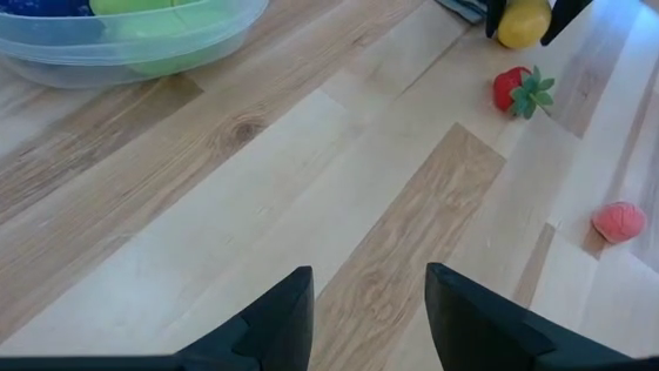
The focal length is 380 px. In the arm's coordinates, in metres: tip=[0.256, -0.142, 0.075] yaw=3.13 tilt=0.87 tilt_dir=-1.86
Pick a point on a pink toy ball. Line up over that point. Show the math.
Pink toy ball: at (619, 218)
Going straight down, the gripper lands at: (298, 332)
Gap right in the image ≈ 0.211 m
Gap up in the image ≈ 0.080 m
Image right, in the arm's axes = (cos(yaw), sin(yaw)) = (cos(3.13), sin(3.13)) = (-1.000, 0.012)
Image up, in the arm's axes = (-sin(yaw), cos(yaw)) = (-0.012, -1.000)
Move = gap right × image right + gap up × image up = 0.211 × (-1.000, 0.012) + 0.080 × (-0.012, -1.000) = (-0.212, -0.077) m
Target = tip + move = (0.256, -0.142) + (-0.212, -0.077) = (0.044, -0.219) m
Length of the move = √((-0.212)² + (-0.077)²) = 0.226 m
Lined up before moving (within 0.02 m)? 0.226 ≥ 0.02, so no
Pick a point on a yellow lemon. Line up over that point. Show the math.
Yellow lemon: at (525, 21)
Going straight down, the gripper lands at: (298, 332)
Gap right in the image ≈ 0.166 m
Gap up in the image ≈ 0.245 m
Image right, in the arm's axes = (cos(yaw), sin(yaw)) = (cos(3.13), sin(3.13)) = (-1.000, 0.012)
Image up, in the arm's axes = (-sin(yaw), cos(yaw)) = (-0.012, -1.000)
Move = gap right × image right + gap up × image up = 0.166 × (-1.000, 0.012) + 0.245 × (-0.012, -1.000) = (-0.169, -0.243) m
Target = tip + move = (0.256, -0.142) + (-0.169, -0.243) = (0.087, -0.385) m
Length of the move = √((-0.169)² + (-0.243)²) = 0.296 m
Lined up before moving (within 0.02 m)? 0.296 ≥ 0.02, so no
